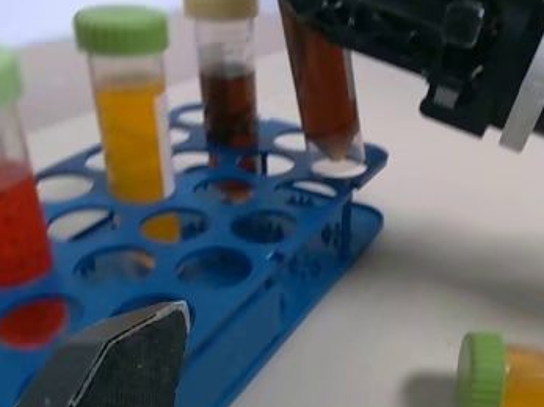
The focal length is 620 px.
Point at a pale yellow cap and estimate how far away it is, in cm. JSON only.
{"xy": [209, 0], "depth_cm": 27.4}
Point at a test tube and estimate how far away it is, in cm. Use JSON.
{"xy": [514, 388], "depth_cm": 21.3}
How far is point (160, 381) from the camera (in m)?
0.090
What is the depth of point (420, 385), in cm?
24.4
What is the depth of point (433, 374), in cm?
25.0
